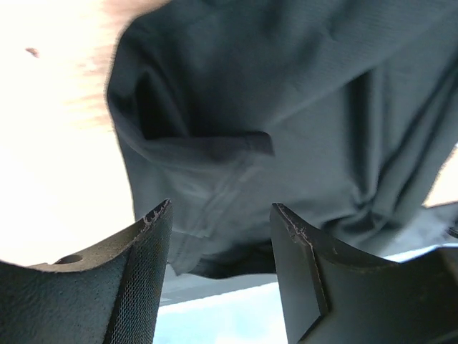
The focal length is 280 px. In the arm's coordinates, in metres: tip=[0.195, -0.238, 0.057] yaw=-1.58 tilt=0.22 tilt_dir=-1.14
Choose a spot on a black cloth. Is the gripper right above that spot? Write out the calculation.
Black cloth: at (285, 107)
Spot straight below the gripper: (212, 166)
Error right in the picture ≈ 0.044 m
Error up in the picture ≈ 0.033 m
Picture right, in the arm's axes = (cos(yaw), sin(yaw)) = (cos(-1.58), sin(-1.58)) = (-0.009, -1.000)
Picture up, in the arm's axes = (-sin(yaw), cos(yaw)) = (1.000, -0.009)
Move = error right × picture right + error up × picture up = 0.044 × (-0.009, -1.000) + 0.033 × (1.000, -0.009) = (0.033, -0.044) m
New position = tip + move = (0.195, -0.238) + (0.033, -0.044) = (0.228, -0.282) m
Distance to move = √(0.033² + (-0.044)²) = 0.055 m
Lined up (within 0.02 m)? 0.055 ≥ 0.02, so no
